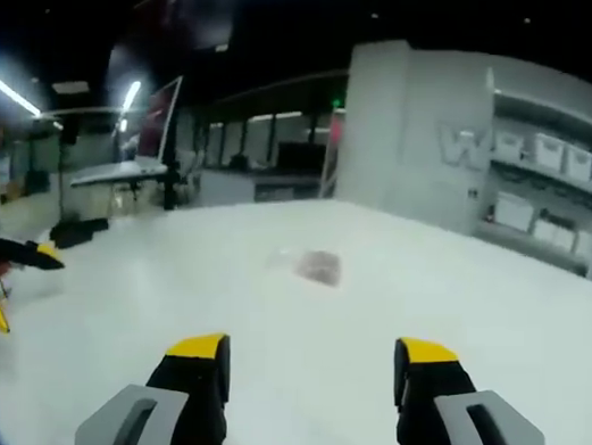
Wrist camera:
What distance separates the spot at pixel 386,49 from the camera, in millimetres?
2167mm.

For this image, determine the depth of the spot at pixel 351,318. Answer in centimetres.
26.9cm.

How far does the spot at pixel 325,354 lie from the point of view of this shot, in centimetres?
20.7cm.

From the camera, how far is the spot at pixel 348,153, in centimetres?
270.3cm.

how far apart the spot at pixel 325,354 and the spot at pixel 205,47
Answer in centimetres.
65.3cm.

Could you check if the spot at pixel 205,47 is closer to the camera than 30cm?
Nope.

